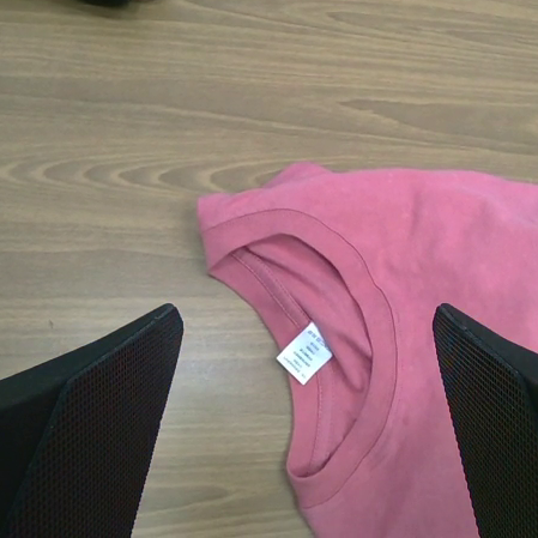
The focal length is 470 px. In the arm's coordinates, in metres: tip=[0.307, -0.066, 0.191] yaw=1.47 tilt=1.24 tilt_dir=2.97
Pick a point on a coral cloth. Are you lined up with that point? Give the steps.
Coral cloth: at (351, 253)
Going straight down, the gripper lands at: (260, 376)
Gap right in the picture ≈ 0.059 m
Gap up in the picture ≈ 0.084 m
Picture right, in the arm's axes = (cos(yaw), sin(yaw)) = (cos(1.47), sin(1.47)) = (0.101, 0.995)
Picture up, in the arm's axes = (-sin(yaw), cos(yaw)) = (-0.995, 0.101)
Move = gap right * picture right + gap up * picture up = 0.059 * (0.101, 0.995) + 0.084 * (-0.995, 0.101) = (-0.078, 0.067) m
Target = tip + move = (0.307, -0.066) + (-0.078, 0.067) = (0.229, 0.001) m
Distance to move = sqrt((-0.078)^2 + 0.067^2) = 0.103 m
Lined up (within 0.02 m)? 0.103 >= 0.02, so no
